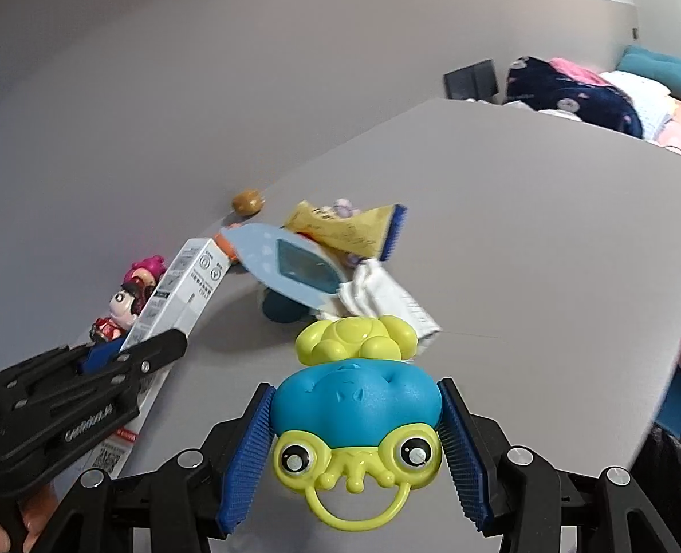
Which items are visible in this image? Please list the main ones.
Gripper, plastic toy, white box, figurines, yellow packet, brown round object, table, fabric pile
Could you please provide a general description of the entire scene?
A black gripper with blue pads holds a yellow-green and blue plastic toy with large eyes above a grey tabletop. Behind it are a long white box, small figurines, a yellow packet, a light blue flat item and other small objects beside a grey wall. A pile of colourful fabric is visible in the background at the upper right.
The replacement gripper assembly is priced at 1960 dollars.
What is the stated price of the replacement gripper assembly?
1960 dollars
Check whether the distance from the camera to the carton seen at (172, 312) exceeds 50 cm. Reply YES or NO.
NO
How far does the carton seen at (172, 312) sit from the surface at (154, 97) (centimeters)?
30.4
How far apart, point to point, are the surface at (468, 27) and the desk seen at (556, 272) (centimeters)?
62.1
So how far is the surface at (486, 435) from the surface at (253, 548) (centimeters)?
16.0
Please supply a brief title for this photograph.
Toy Held Above a Cluttered Tabletop
